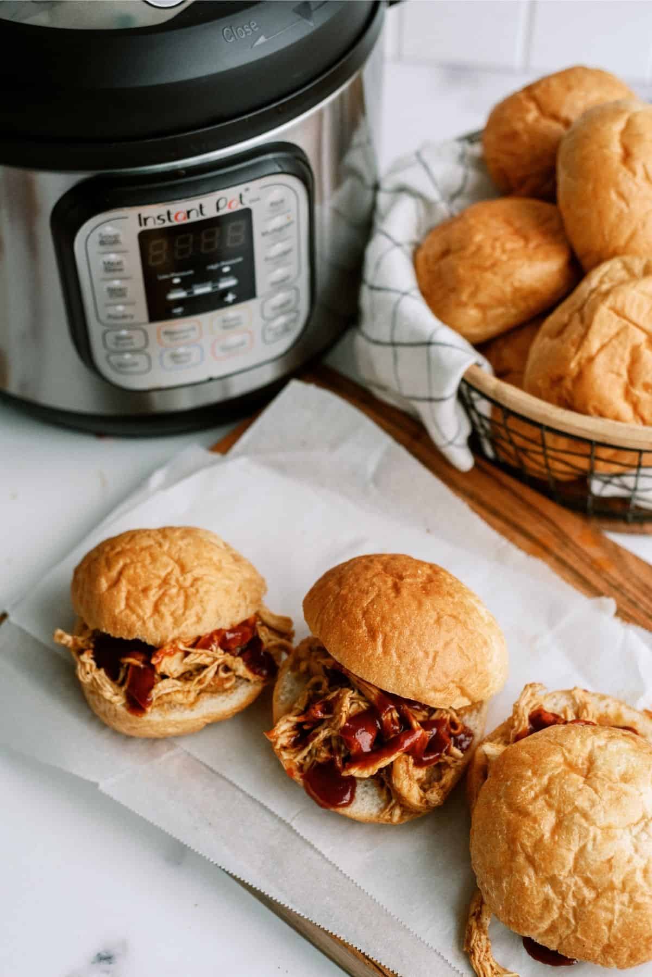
Prompt: Depth to the white kitchen towel, please. In centimetres, please. Leave out the unit.
Response: 88.1

Prompt: At what distance from the camera does the pulled bbq chicken sandwich seen at (386, 687) appear (centimetres)? Leave out the unit.
Response: 73.4

Prompt: What's the depth to the bread roll seen at (408, 629) (centimetres)? Leave out the unit.
Response: 74.0

Prompt: Calculate the distance from the white kitchen towel seen at (399, 301) to the pulled bbq chicken sandwich seen at (386, 687). In centimetres, please. Leave out the unit.
Response: 24.2

